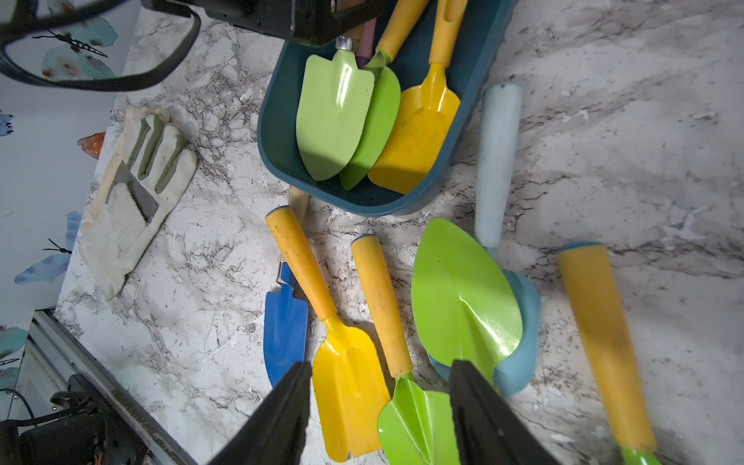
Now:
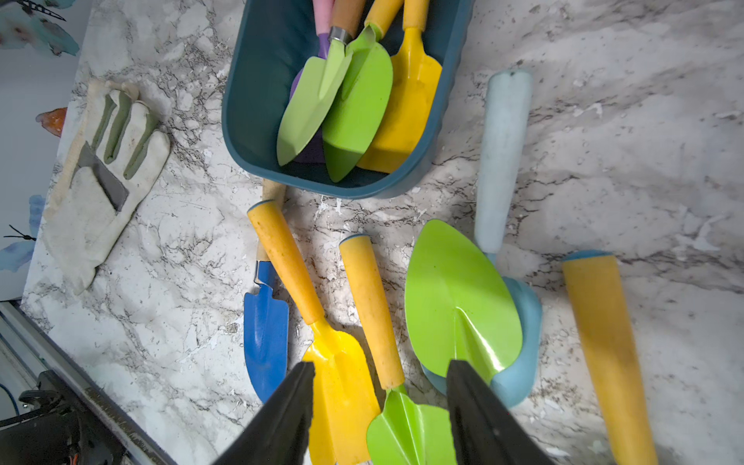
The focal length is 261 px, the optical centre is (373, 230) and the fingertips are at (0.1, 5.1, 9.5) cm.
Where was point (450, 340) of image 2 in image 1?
[455, 331]
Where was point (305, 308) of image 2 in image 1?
[318, 305]
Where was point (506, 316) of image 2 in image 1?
[507, 307]
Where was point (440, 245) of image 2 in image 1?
[443, 240]
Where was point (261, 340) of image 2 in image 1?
[280, 337]
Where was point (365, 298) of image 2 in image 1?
[375, 292]
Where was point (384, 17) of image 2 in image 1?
[393, 47]
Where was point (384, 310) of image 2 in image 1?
[393, 304]
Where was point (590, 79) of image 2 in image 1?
[576, 89]
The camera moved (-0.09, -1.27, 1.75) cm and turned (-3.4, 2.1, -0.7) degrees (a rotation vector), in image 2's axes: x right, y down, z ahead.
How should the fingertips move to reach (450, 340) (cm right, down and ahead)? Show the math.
Match in image 1: (455, 331)
Lens distortion: small
Without the rotation = (455, 331) rotated by (3.4, -2.1, 0.7) degrees = (442, 314)
Parallax in y = 314 - 340 = -26 px
Pixels from centre = 314 - 230 = 84 px
Depth = (focal length * move down - pixels from centre * move ahead) / parallax = (261 * (-1.27) - 84 * 1.75) / (-26) = (-331.47 - 147) / (-26) = -478.47 / (-26) = 18.4 cm
Right of the camera: about 5.4 cm
Down from the camera: about 7.2 cm
Offset = (right, down, depth) - fingertips = (5.4, 7.2, 18.4) - (0.1, 5.1, 9.5) = (5.3, 2.1, 8.9) cm
Between the fingers? no
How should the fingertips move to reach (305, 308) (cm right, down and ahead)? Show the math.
Match in image 1: (318, 305)
Lens distortion: small
Without the rotation = (318, 305) rotated by (3.4, -2.1, 0.7) degrees = (308, 288)
Parallax in y = 288 - 308 = -20 px
Pixels from centre = 288 - 230 = 58 px
Depth = (focal length * move down - pixels from centre * move ahead) / parallax = (261 * (-1.27) - 58 * 1.75) / (-20) = (-331.47 - 101.5) / (-20) = -432.97 / (-20) = 21.6 cm
Right of the camera: about -5.7 cm
Down from the camera: about 6.0 cm
Offset = (right, down, depth) - fingertips = (-5.7, 6.0, 21.6) - (0.1, 5.1, 9.5) = (-5.8, 0.9, 12.1) cm
Between the fingers? no
